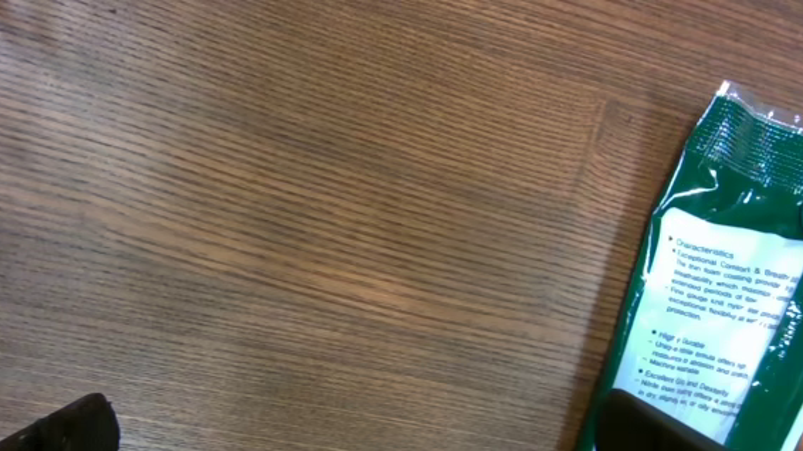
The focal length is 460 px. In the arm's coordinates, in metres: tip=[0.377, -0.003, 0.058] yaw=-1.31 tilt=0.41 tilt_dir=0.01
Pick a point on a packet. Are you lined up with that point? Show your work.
Packet: at (711, 348)
Where the gripper would land: (332, 339)
Error right in the picture: about 0.146 m
Error up in the picture: about -0.005 m
Picture right, in the arm's axes = (cos(yaw), sin(yaw)) = (cos(-1.31), sin(-1.31)) = (0.258, -0.966)
Picture up, in the arm's axes = (-sin(yaw), cos(yaw)) = (0.966, 0.258)
Move = error right * picture right + error up * picture up = 0.146 * (0.258, -0.966) + (-0.005) * (0.966, 0.258) = (0.033, -0.142) m
Target = tip + move = (0.377, -0.003) + (0.033, -0.142) = (0.410, -0.145) m
Distance to move = sqrt(0.033^2 + (-0.142)^2) = 0.146 m
Lined up (within 0.02 m)? 0.146 >= 0.02, so no
